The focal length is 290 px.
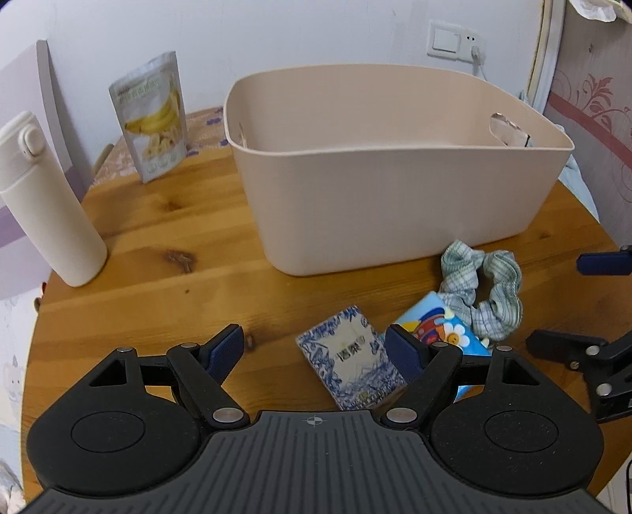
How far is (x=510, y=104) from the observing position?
9.62 inches

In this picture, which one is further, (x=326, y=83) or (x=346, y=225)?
(x=326, y=83)

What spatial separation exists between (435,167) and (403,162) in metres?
0.022

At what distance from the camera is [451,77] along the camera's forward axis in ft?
0.950

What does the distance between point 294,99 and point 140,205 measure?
22.2 centimetres

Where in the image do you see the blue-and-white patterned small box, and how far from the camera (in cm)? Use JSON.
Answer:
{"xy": [350, 358], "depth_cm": 16.9}

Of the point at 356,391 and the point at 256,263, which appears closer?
the point at 356,391

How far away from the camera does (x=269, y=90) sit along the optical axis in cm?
27.4

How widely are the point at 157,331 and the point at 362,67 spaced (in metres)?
0.331

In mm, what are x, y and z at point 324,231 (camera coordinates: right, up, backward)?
(6, 17, -185)

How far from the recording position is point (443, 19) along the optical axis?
0.442 meters

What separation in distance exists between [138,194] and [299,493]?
38.9 centimetres

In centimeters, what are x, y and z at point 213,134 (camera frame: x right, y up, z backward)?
(-16.3, 19.9, -42.3)

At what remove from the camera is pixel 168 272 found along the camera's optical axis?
0.245 m

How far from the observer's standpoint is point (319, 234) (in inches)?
7.34

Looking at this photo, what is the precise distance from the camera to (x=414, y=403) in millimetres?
64

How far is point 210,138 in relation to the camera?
414 mm

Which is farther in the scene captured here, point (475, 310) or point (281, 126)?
point (281, 126)

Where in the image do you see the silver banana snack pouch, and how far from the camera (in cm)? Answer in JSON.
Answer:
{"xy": [152, 117], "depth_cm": 30.0}
